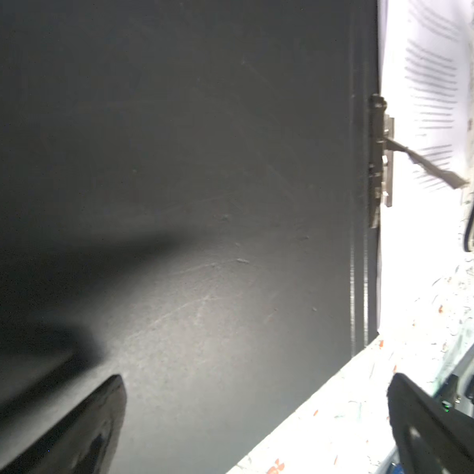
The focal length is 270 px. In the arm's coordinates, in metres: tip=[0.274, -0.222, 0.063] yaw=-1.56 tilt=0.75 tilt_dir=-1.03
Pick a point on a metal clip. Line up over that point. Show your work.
Metal clip: pixel (379, 164)
Going straight down, the gripper lands at: (192, 339)
Gap right in the image ~ 0.173 m
Gap up in the image ~ 0.093 m
Image right, in the arm's axes = (cos(yaw), sin(yaw)) = (cos(-1.56), sin(-1.56)) = (0.011, -1.000)
Image up, in the arm's axes = (-sin(yaw), cos(yaw)) = (1.000, 0.011)
Move = gap right * image right + gap up * image up = 0.173 * (0.011, -1.000) + 0.093 * (1.000, 0.011) = (0.095, -0.172) m
Goal = tip + move = (0.274, -0.222) + (0.095, -0.172) = (0.369, -0.394) m
Distance to move = sqrt(0.095**2 + (-0.172)**2) = 0.196 m
Lined up before moving (within 0.02 m)? 0.196 >= 0.02, so no
